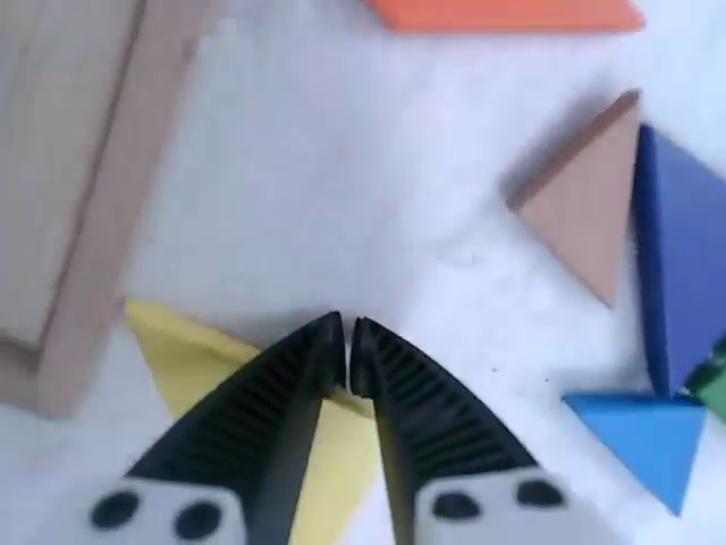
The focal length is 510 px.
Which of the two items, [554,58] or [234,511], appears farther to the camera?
[554,58]

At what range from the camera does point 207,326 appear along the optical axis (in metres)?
0.117

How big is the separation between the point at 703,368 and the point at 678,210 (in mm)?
44

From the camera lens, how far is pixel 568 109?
0.354 ft

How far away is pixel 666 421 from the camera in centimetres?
12.2

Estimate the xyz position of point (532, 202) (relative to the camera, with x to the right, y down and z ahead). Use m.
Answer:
(0.034, -0.015, 0.108)

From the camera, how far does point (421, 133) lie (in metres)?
0.108

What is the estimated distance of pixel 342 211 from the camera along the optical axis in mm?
111

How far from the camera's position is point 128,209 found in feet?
0.337

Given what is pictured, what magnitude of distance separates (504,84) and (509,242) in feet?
0.110

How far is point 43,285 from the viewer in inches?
4.30

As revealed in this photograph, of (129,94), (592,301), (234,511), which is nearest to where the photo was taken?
(234,511)

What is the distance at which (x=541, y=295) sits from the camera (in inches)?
4.68

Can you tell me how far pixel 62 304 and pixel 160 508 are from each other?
56mm

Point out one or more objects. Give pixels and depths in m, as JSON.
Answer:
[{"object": "light blue triangle", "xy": [641, 426], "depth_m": 0.121}, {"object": "tan triangle", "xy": [584, 199], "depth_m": 0.107}, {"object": "flat yellow triangle", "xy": [187, 355], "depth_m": 0.118}]

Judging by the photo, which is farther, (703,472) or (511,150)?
(703,472)

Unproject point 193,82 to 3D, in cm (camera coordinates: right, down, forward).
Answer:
(-3.5, -3.7, 10.0)

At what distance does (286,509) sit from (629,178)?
3.72 inches
